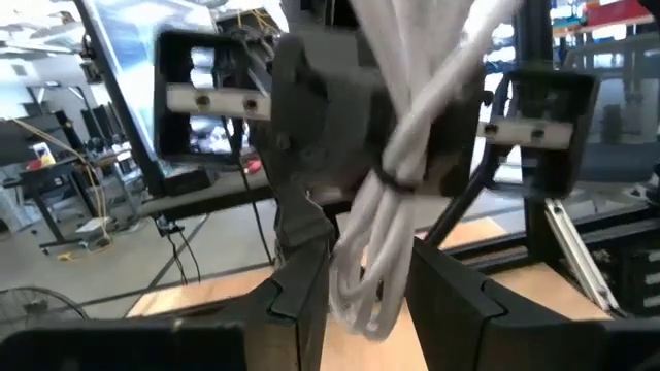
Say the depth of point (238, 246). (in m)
Maybe 2.922 meters.
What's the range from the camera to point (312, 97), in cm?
Roughly 12.2 centimeters.
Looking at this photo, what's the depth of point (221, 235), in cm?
Depth: 326.9 centimeters.
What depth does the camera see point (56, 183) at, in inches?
About 165.9 inches.
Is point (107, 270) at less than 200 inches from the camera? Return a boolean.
True
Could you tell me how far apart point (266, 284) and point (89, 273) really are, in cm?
401.2 centimeters
